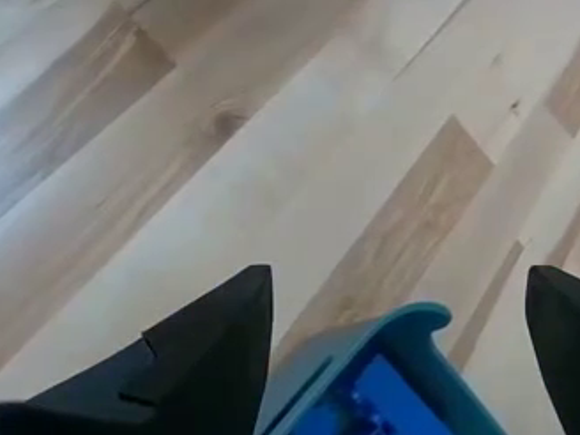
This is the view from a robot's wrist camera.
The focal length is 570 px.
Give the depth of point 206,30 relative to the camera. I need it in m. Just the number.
0.294
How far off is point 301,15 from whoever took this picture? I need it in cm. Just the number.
31.9
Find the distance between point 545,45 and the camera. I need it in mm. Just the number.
405
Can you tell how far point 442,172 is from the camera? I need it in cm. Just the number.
34.9
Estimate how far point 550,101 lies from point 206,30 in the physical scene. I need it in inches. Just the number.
10.1
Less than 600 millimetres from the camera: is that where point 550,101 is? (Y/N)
Y
